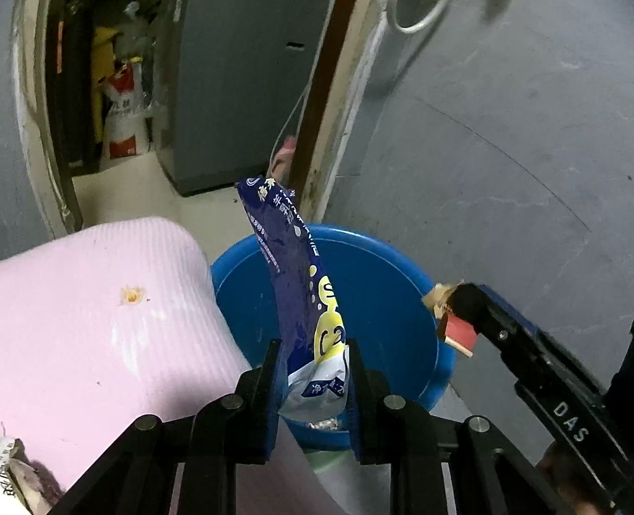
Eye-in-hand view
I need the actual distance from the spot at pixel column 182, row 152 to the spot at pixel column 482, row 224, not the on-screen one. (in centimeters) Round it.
92 cm
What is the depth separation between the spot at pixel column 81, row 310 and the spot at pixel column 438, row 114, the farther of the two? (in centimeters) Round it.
46 cm
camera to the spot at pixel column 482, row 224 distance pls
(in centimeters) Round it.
56 cm
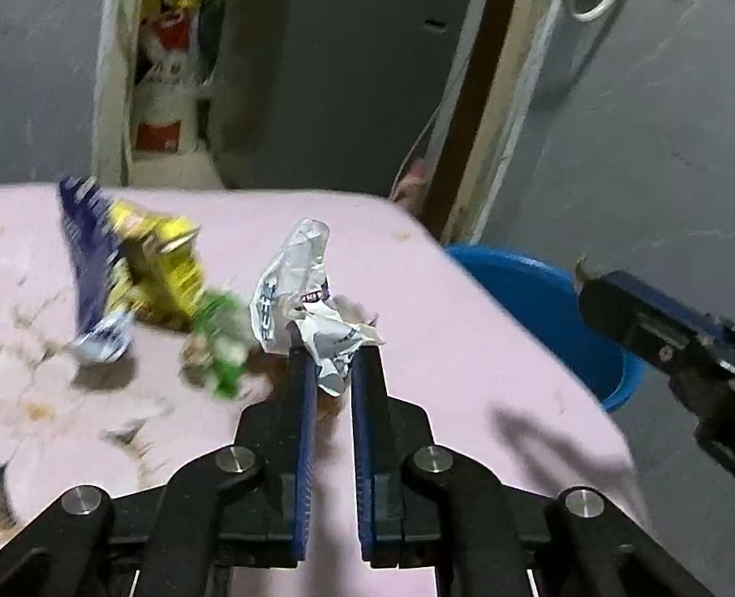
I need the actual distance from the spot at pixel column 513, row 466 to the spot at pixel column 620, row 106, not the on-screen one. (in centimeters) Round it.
83 cm
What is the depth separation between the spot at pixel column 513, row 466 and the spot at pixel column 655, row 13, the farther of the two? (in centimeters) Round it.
47 cm
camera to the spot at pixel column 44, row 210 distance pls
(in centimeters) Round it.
27 cm
